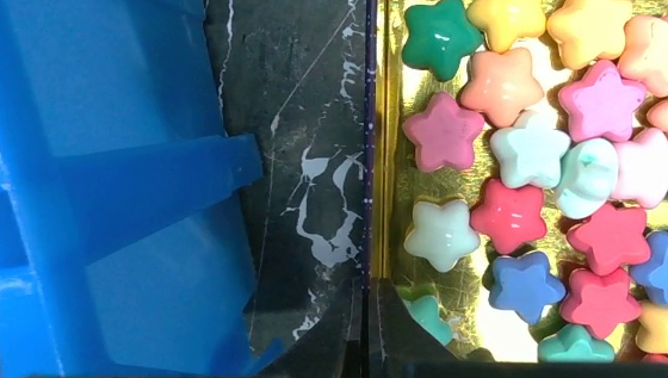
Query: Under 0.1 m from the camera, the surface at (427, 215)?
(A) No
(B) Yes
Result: A
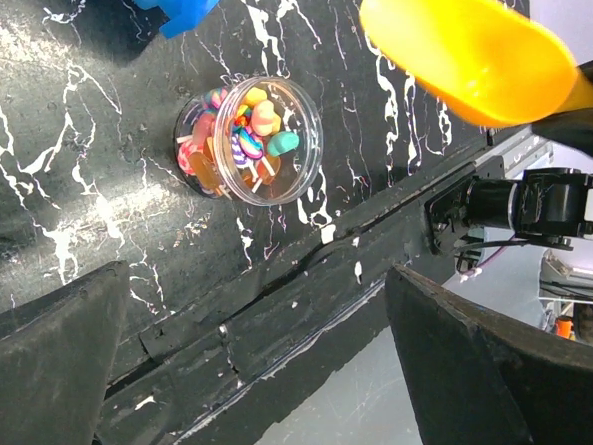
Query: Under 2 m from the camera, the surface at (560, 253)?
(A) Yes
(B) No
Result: A
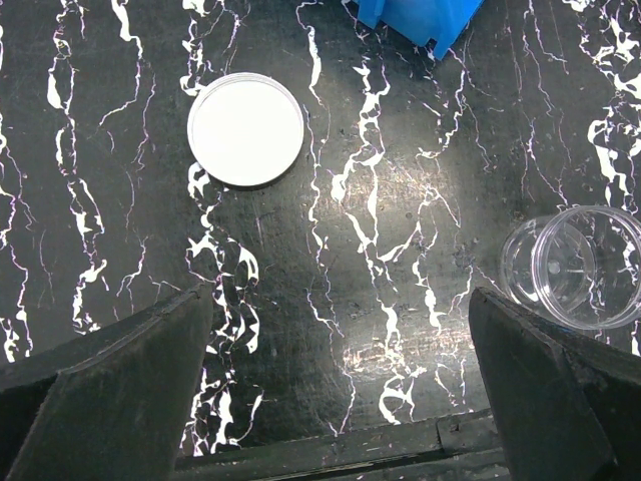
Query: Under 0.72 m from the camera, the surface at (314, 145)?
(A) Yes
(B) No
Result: A
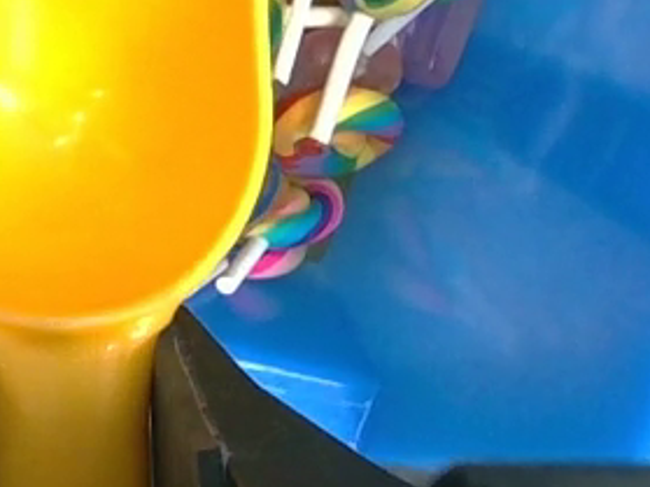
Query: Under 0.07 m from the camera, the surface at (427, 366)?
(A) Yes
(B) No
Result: B
